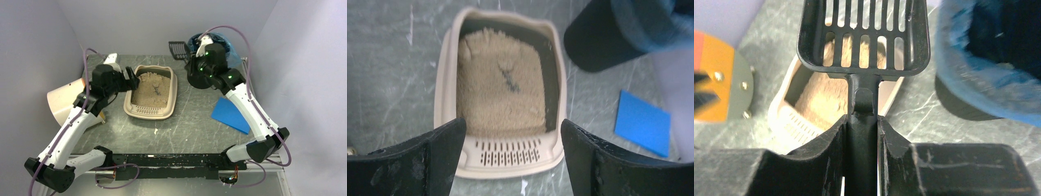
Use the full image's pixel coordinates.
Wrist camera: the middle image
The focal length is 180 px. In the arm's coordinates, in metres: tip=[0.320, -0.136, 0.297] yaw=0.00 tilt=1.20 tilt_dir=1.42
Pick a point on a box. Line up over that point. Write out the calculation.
Box: at (508, 157)
Spot straight below the gripper: (476, 137)
Gap right in the picture ≈ 0.064 m
Gap up in the picture ≈ -0.037 m
Picture right, in the arm's axes = (cos(yaw), sin(yaw)) = (cos(0.00), sin(0.00)) = (1.000, 0.000)
Picture up, in the arm's axes = (-sin(yaw), cos(yaw)) = (0.000, 1.000)
Move = gap right × picture right + gap up × picture up = 0.064 × (1.000, 0.000) + (-0.037) × (0.000, 1.000) = (0.064, -0.037) m
New position = tip + move = (0.320, -0.136) + (0.064, -0.037) = (0.384, -0.173) m
Distance to move = √(0.064² + (-0.037)²) = 0.074 m
Lined up before the move (within 0.02 m)? 0.074 ≥ 0.02, so no
